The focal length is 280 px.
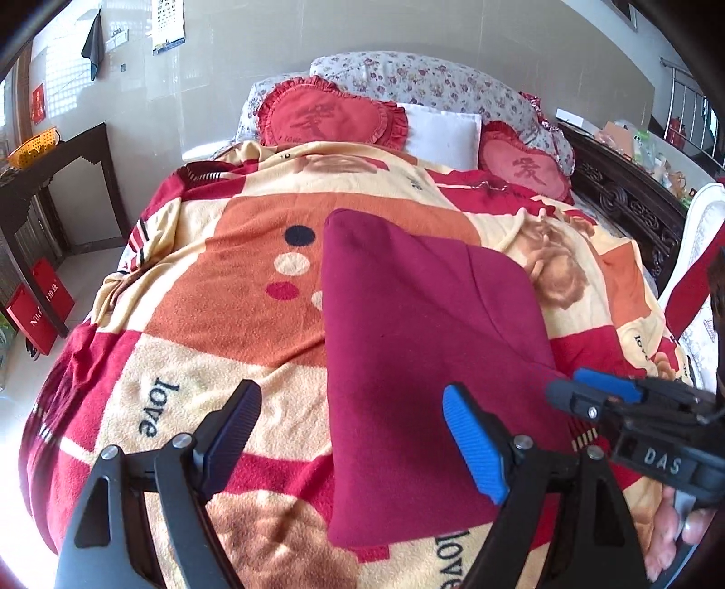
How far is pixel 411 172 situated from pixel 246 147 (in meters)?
0.320

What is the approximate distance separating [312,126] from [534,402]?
2.511 ft

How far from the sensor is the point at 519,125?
72.3 cm

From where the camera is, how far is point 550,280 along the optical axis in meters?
0.283

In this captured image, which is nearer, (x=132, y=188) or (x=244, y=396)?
(x=244, y=396)

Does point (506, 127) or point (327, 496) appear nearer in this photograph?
point (327, 496)

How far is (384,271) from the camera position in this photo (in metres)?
0.216

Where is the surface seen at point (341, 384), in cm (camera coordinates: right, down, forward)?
(-0.5, 4.5, 16.1)

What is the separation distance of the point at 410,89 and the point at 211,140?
0.914 meters

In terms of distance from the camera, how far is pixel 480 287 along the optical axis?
0.215 metres

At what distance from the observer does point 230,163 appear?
43.7 cm

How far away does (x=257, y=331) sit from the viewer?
235mm

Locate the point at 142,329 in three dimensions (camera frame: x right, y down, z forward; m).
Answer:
(-0.195, 0.018, 0.208)

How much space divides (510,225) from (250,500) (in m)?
0.420

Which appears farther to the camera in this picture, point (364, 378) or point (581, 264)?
point (581, 264)

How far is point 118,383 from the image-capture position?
0.169 m

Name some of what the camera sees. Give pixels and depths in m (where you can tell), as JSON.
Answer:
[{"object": "orange basket", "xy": [34, 145]}, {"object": "fleece blanket", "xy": [218, 317], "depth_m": 0.232}, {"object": "white pillow", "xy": [444, 132], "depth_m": 0.662}, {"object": "dark red garment", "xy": [422, 363], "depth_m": 0.172}, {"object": "flowered pillow", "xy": [431, 77], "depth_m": 0.652}, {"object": "dark desk", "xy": [59, 154]}]

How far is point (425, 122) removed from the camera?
65.7 centimetres
